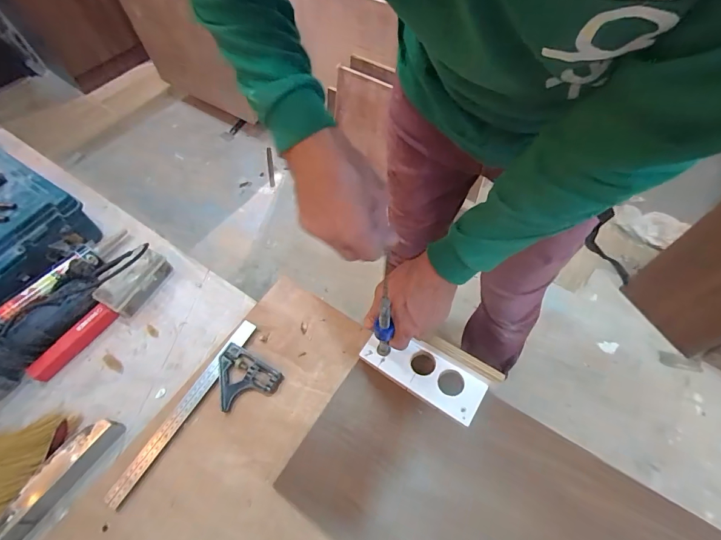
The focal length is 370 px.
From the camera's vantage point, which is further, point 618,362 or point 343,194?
point 618,362

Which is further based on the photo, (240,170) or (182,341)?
(240,170)

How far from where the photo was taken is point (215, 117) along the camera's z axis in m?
1.943

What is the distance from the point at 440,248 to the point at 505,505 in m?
0.359

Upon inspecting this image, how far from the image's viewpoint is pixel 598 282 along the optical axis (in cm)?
126.9

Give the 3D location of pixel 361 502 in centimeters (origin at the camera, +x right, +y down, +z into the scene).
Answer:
(0.1, 30.9, 49.0)

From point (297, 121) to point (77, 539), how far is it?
0.613 metres

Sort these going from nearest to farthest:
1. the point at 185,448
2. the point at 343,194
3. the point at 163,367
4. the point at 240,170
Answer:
the point at 343,194
the point at 185,448
the point at 163,367
the point at 240,170

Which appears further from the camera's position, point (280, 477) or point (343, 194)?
point (280, 477)

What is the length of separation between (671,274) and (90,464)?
57.73 inches

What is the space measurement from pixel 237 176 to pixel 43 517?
1406 mm

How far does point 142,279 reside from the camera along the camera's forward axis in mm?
685

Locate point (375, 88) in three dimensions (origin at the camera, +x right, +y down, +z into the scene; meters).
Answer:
(0.051, -0.631, 1.280)

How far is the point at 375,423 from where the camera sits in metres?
0.540

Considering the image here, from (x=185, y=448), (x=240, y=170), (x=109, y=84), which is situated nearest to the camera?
(x=185, y=448)

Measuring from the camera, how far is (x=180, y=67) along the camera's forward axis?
1.776m

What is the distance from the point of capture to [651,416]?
1.053 meters

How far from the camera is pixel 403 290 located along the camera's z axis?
1.443 feet

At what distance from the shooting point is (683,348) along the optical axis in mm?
1147

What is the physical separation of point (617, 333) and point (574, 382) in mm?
234

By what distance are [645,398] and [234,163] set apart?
5.917ft

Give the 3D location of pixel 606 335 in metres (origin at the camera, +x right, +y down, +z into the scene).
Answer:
(0.790, 0.211, 1.195)

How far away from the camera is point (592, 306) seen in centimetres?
124.3
